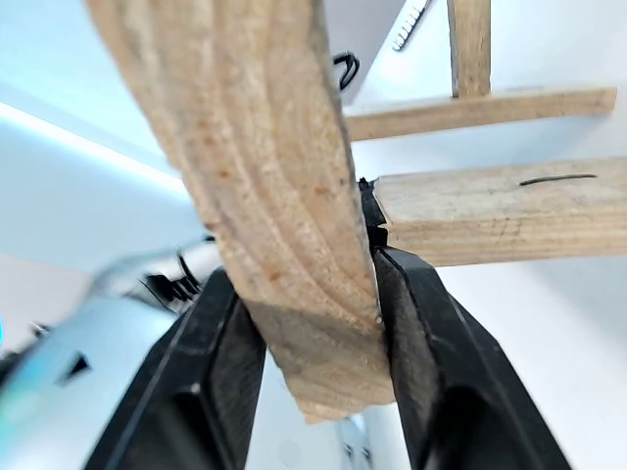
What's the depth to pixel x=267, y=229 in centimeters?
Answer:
6.2
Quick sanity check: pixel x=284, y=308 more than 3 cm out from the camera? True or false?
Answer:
true
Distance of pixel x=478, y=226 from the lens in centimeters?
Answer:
10.7
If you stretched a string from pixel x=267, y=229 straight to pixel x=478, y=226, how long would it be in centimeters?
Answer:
8.1
